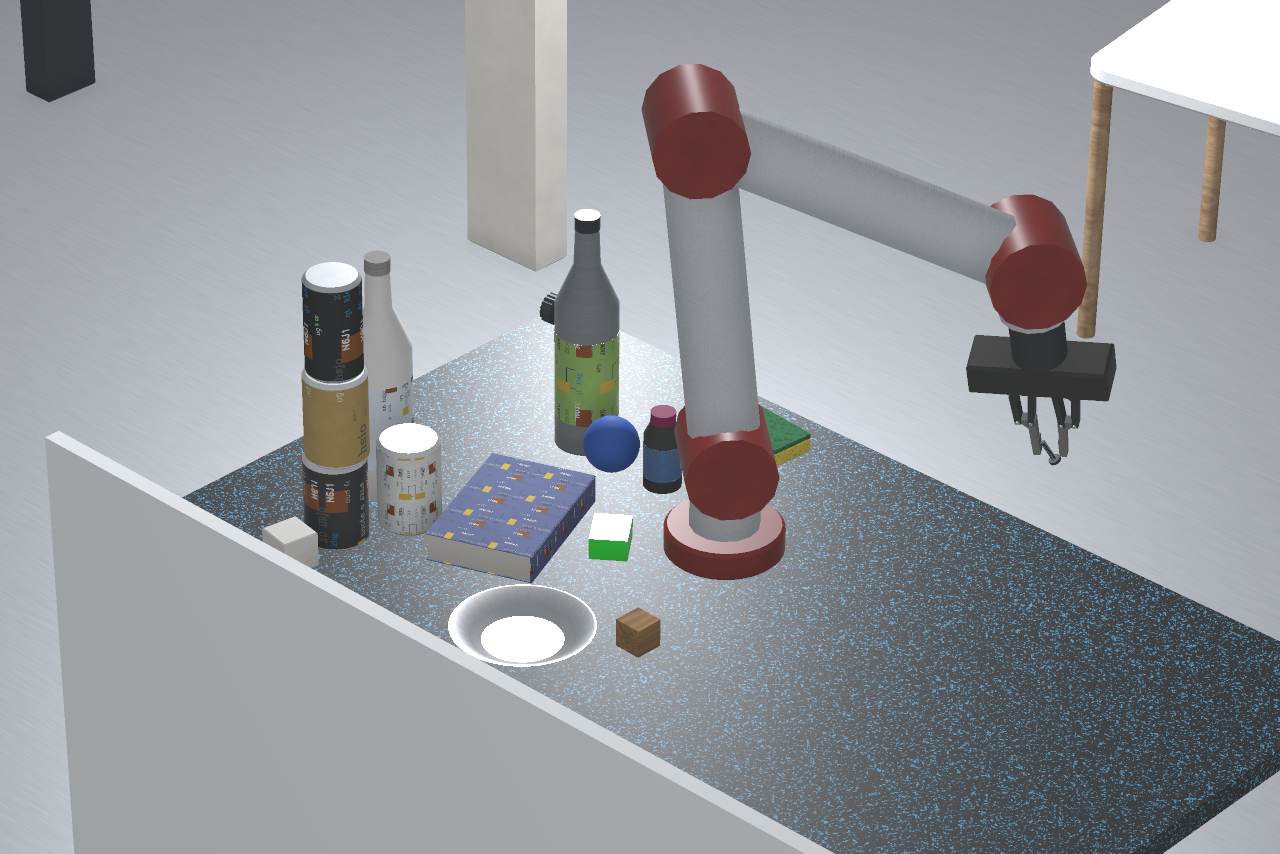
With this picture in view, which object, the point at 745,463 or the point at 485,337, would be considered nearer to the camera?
the point at 745,463

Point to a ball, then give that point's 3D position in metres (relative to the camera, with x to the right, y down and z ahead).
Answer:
[611,444], at (-0.033, 0.020, 5.056)

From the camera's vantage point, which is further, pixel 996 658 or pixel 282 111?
pixel 282 111

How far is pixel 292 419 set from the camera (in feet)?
20.94

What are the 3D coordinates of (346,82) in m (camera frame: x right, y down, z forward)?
(-0.494, -0.580, 7.336)

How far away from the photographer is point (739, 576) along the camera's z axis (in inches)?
192.78

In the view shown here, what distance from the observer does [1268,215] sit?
6.96 metres

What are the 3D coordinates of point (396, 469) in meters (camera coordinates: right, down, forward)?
(-0.275, 0.048, 4.928)

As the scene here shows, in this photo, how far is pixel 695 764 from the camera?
15.072 feet

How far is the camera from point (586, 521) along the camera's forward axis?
5006 millimetres

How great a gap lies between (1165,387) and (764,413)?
57.63 inches

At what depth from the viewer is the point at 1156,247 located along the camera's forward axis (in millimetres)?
6863

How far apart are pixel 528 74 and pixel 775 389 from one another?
620 millimetres

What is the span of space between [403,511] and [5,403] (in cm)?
161.0

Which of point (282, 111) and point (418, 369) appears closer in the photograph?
point (418, 369)

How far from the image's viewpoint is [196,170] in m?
7.06

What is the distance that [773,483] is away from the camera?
4.85 m

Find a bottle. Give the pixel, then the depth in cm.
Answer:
(661, 452), 502.9 cm

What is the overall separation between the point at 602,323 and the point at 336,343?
379mm
